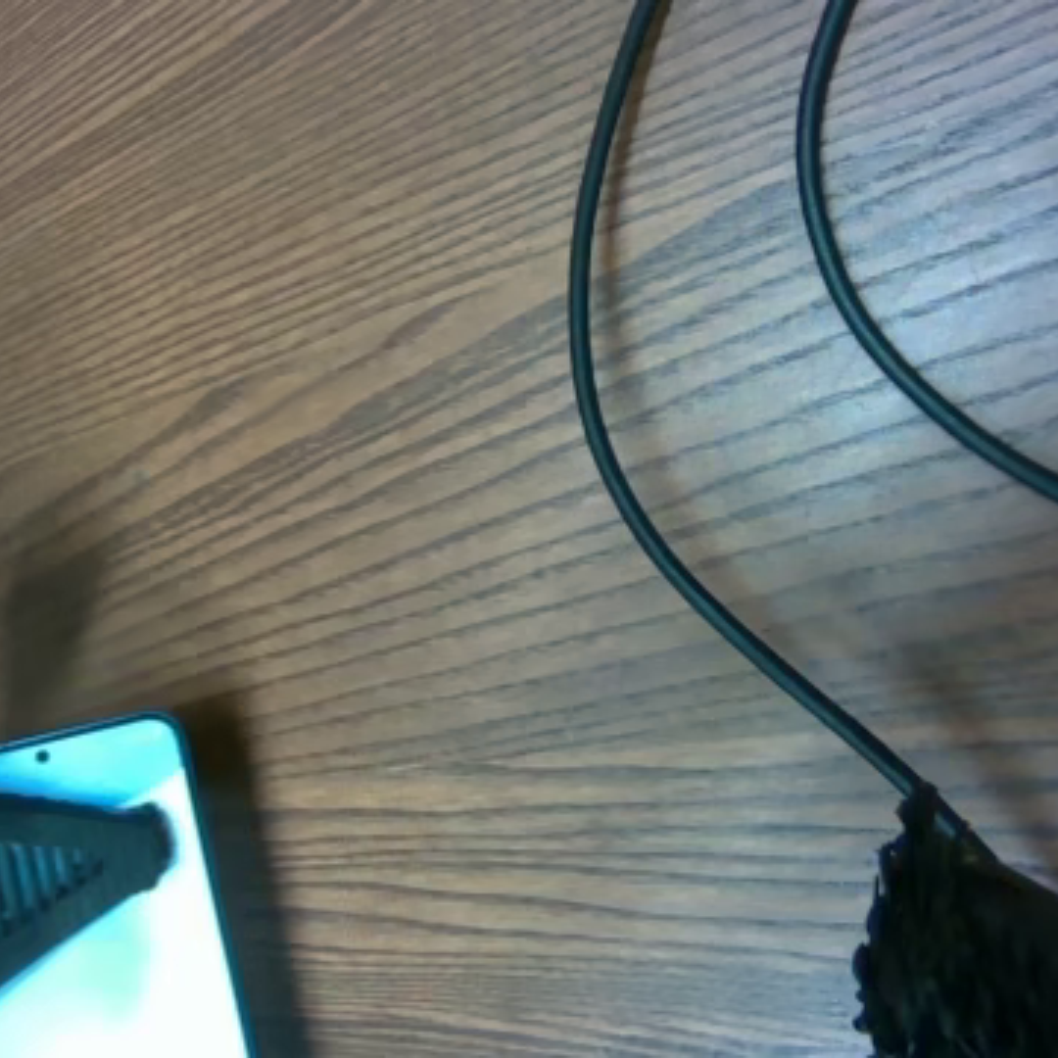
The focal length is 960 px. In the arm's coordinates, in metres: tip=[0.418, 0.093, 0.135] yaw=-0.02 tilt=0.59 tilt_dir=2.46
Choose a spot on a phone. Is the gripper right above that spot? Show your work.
Phone: at (127, 994)
Spot straight below the gripper: (715, 630)
Offset right in the picture ≈ -0.160 m
Offset up in the picture ≈ -0.119 m
Picture right, in the arm's axes = (cos(yaw), sin(yaw)) = (cos(-0.02), sin(-0.02)) = (1.000, -0.020)
Picture up, in the arm's axes = (-sin(yaw), cos(yaw)) = (0.020, 1.000)
Move = offset right × picture right + offset up × picture up = -0.160 × (1.000, -0.020) + (-0.119) × (0.020, 1.000) = (-0.162, -0.116) m
New position = tip + move = (0.418, 0.093) + (-0.162, -0.116) = (0.256, -0.023) m
Distance to move = √((-0.162)² + (-0.116)²) = 0.199 m
Lined up (within 0.02 m)? 0.199 ≥ 0.02, so no
